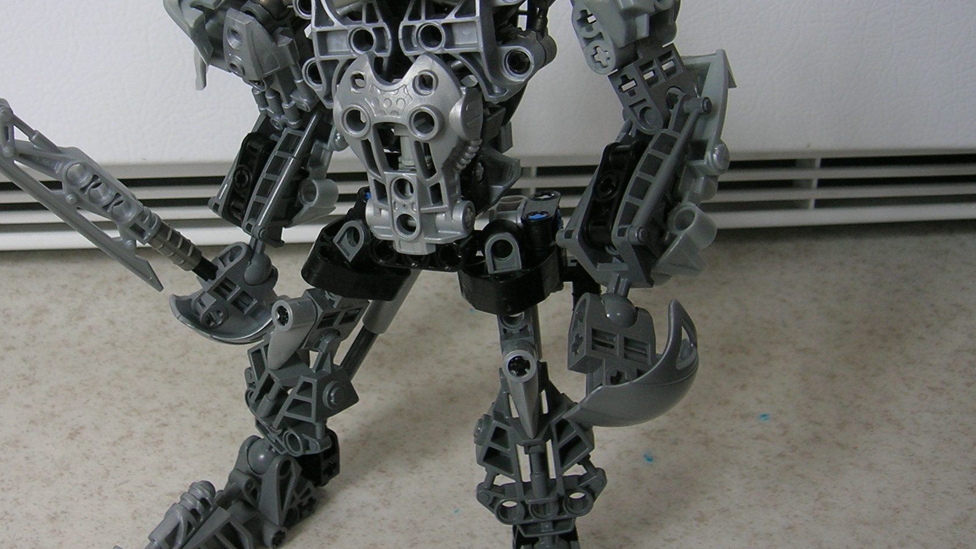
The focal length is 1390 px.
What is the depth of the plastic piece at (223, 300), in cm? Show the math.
Endpoints: (171, 296), (277, 296)
Physical size ≈ 2.6 cm
Size in the image = 277 - 171 = 106 px
Distance from the camera = focal length × physical size / size in the image = 1390 × 2.6 / 106 = 34.1 cm
